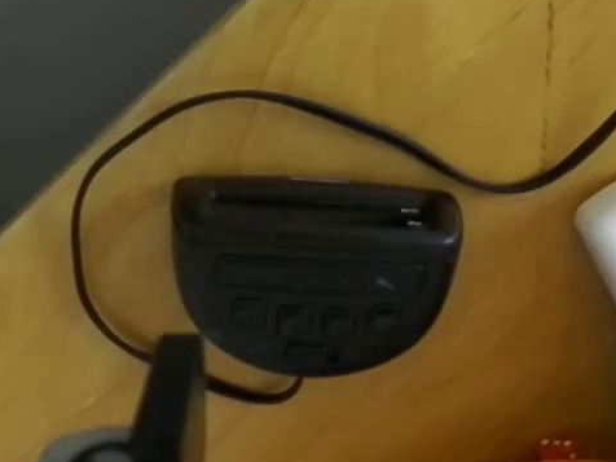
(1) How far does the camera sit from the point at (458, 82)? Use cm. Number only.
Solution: 33.7
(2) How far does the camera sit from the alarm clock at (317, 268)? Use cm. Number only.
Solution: 31.1
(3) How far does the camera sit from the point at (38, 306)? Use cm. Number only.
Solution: 34.7
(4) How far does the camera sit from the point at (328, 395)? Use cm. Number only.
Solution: 37.0
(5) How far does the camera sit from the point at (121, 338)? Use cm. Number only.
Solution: 35.1
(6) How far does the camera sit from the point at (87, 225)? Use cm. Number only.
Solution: 33.9
